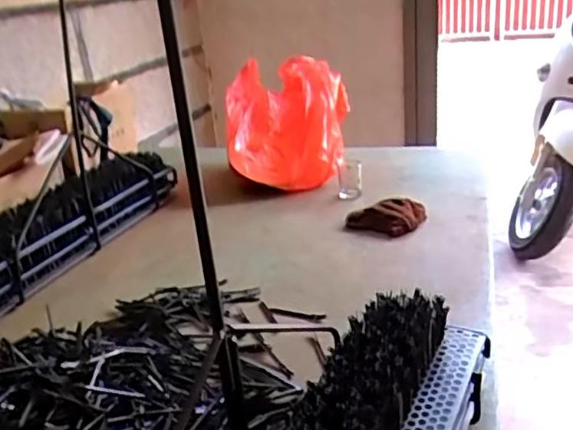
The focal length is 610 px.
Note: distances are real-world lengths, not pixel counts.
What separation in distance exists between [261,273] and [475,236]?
383mm

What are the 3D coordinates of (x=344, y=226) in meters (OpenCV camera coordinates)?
(0.108, 0.021, 1.132)

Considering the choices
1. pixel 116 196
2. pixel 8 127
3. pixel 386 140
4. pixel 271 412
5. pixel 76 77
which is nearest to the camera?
pixel 271 412

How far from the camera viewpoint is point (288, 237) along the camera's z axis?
43.70 inches

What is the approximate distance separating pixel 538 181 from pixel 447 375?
1.622 metres

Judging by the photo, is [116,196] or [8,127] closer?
[116,196]

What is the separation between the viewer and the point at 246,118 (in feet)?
4.419

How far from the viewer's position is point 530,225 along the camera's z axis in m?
2.047

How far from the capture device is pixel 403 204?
3.656 ft

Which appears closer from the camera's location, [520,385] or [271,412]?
[271,412]

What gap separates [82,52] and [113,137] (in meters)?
0.271

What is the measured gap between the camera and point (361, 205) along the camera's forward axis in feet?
3.867

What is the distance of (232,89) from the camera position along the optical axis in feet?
4.613

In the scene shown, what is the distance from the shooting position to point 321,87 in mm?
1325

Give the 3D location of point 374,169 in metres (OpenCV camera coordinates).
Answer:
(0.190, -0.098, 1.316)

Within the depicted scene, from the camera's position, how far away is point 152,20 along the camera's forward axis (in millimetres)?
1665

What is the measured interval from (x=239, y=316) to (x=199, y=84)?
4.603ft

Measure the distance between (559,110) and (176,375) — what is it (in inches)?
65.67

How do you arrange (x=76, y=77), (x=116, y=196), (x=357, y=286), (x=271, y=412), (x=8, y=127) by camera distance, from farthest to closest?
(x=76, y=77)
(x=8, y=127)
(x=116, y=196)
(x=357, y=286)
(x=271, y=412)

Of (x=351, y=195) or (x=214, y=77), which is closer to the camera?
(x=351, y=195)

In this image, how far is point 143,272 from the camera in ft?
3.518

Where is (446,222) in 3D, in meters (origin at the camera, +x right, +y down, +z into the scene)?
(0.296, 0.013, 1.129)

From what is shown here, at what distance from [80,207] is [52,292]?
0.159 meters
